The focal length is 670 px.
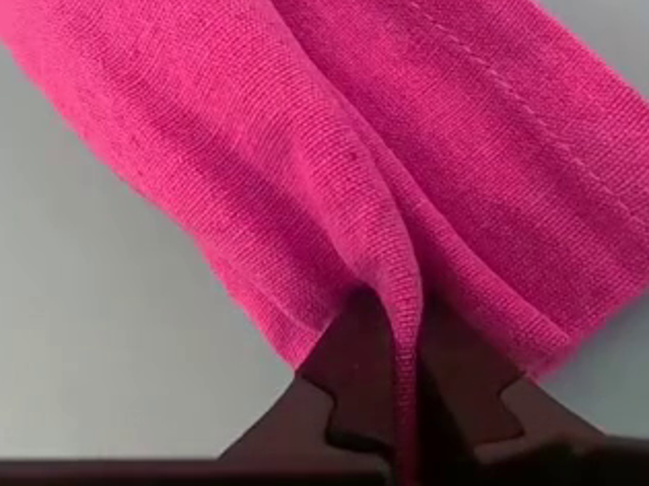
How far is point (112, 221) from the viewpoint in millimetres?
151

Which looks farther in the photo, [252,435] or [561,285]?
[561,285]

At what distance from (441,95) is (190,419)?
8.6 centimetres

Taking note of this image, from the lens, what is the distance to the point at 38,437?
6.23 inches

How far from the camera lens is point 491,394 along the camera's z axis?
0.071m

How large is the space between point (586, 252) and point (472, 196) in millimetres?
22

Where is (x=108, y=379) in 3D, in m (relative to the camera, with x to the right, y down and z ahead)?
(-0.049, 0.031, 0.151)

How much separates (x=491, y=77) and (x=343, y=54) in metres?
0.028

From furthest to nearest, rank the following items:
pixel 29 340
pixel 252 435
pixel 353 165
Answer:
1. pixel 29 340
2. pixel 353 165
3. pixel 252 435

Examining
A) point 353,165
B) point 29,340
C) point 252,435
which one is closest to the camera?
point 252,435

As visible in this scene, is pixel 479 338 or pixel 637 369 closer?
pixel 479 338

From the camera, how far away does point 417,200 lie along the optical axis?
11.8cm

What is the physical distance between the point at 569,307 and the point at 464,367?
1.97 inches

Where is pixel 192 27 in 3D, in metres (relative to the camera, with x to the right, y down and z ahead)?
(-0.025, -0.041, 0.124)

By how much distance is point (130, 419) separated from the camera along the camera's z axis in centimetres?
15.0

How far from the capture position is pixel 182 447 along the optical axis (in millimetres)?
147

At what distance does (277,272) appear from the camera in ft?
0.402

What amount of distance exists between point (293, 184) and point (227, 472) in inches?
3.41

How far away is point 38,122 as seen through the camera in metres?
0.157

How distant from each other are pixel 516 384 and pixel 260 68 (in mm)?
73

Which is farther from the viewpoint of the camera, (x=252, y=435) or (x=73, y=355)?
(x=73, y=355)

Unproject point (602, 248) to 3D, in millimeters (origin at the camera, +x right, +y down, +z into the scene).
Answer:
(49, 1, 118)

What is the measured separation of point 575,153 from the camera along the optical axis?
119 millimetres
